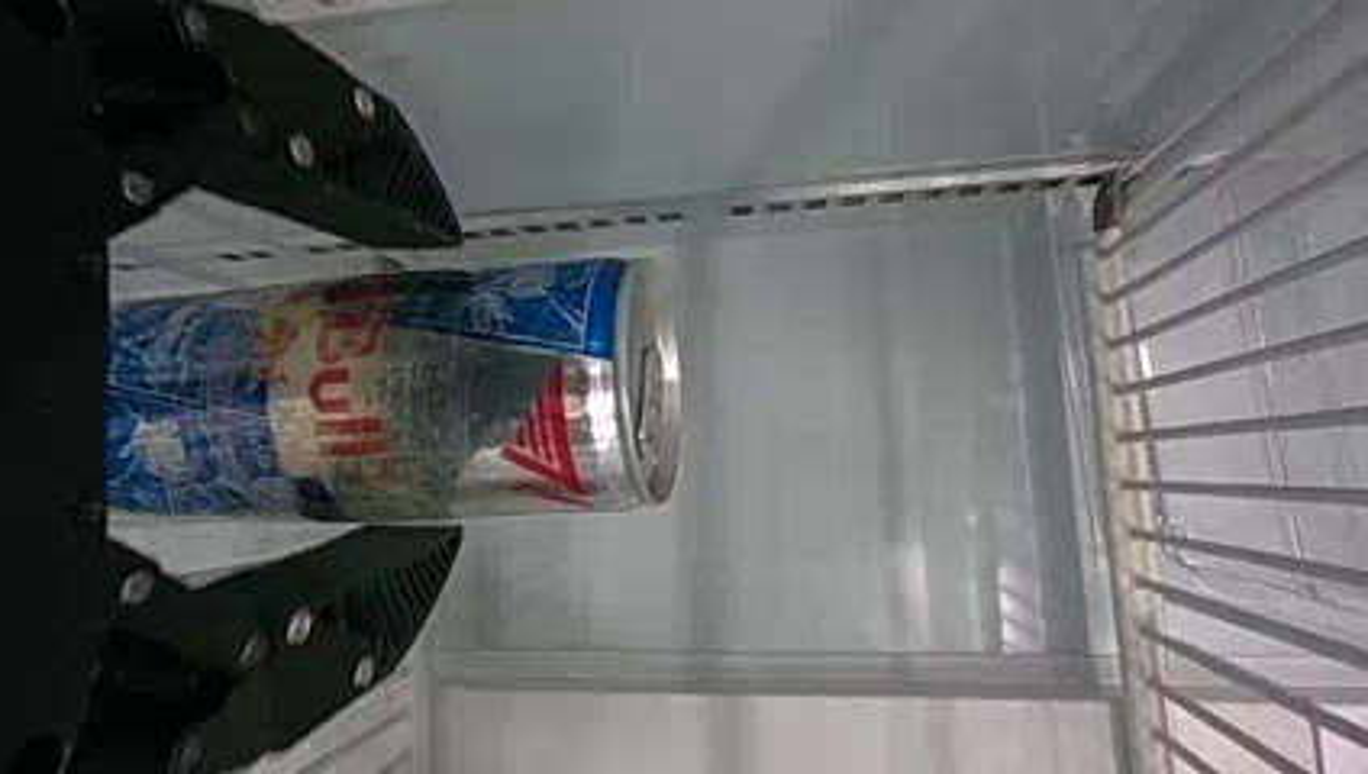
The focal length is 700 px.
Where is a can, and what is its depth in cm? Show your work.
Position in the image: (424, 395)
Edges: (384, 274), (398, 516)
Apparent size = sqrt((398 - 384)^2 + (516 - 274)^2) = 242 px
Physical size ≈ 4.8 cm
Depth = focal length * physical size / apparent size = 700 * 4.8 / 242 = 13.9 cm
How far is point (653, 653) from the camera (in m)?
0.292
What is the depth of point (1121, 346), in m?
0.244
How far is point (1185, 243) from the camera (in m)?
0.223
